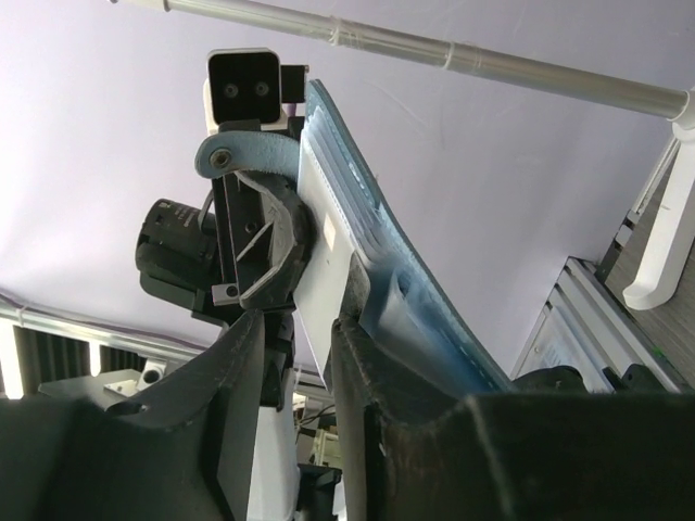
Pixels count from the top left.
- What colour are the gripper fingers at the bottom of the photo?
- The gripper fingers are black.
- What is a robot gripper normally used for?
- Grasping and holding objects
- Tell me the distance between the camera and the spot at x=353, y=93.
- About 585 mm.
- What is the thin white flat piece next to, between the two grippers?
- Clear plastic sleeves
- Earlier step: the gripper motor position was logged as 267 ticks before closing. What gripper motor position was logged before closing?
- The logged gripper motor position was 267 ticks.
